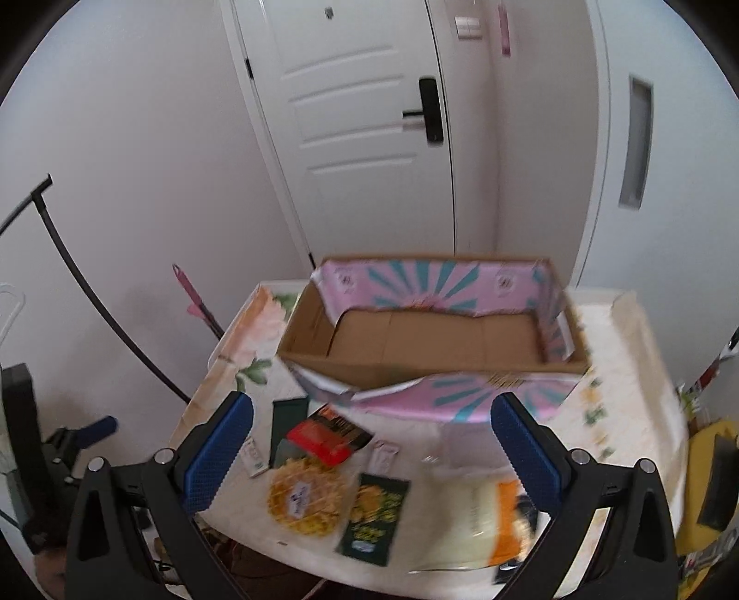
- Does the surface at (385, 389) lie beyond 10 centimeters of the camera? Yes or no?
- Yes
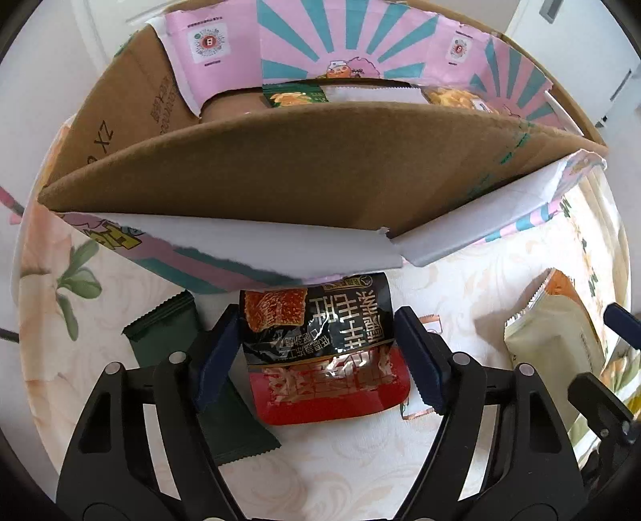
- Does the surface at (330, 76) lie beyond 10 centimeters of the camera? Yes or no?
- Yes
